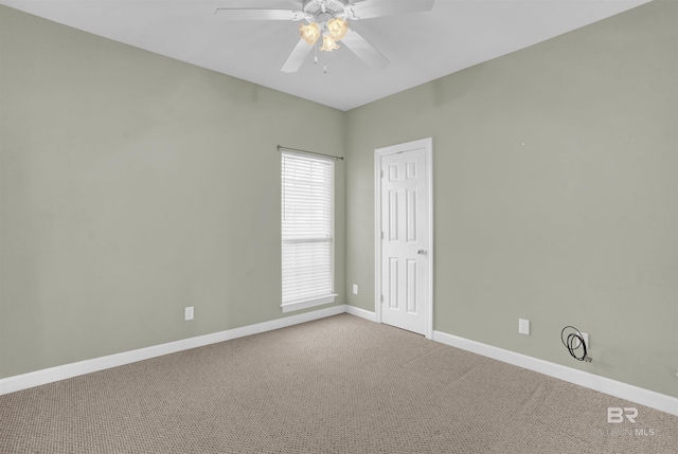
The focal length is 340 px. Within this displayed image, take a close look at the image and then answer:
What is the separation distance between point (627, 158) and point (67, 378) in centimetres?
455

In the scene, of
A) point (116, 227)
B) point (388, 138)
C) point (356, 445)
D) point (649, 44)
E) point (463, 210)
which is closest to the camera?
point (356, 445)

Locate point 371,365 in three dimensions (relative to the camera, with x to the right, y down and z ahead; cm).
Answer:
(28, 122, 299)

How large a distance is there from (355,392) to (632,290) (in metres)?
2.14

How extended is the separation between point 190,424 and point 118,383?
920mm

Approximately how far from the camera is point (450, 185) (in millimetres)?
3541

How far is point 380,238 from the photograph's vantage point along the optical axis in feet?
13.9

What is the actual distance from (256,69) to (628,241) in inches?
137

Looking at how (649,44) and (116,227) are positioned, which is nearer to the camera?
(649,44)

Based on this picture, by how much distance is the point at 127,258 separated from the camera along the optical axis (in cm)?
297

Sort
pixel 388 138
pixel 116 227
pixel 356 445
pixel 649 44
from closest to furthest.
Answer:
pixel 356 445 → pixel 649 44 → pixel 116 227 → pixel 388 138

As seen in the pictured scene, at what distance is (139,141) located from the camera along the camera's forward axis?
3025 millimetres

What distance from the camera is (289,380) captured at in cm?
271

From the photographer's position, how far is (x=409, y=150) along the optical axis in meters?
3.92

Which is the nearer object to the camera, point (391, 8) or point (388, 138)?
point (391, 8)

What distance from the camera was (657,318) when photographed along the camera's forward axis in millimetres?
2355

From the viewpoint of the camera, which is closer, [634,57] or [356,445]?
[356,445]

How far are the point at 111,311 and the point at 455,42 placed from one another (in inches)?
145

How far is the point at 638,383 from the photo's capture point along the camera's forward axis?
95.3 inches

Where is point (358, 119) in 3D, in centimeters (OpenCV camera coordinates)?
(26, -143, 453)

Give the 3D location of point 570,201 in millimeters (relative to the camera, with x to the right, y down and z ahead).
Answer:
(1856, -204, 2738)

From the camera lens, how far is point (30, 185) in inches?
100

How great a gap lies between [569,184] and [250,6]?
277 cm
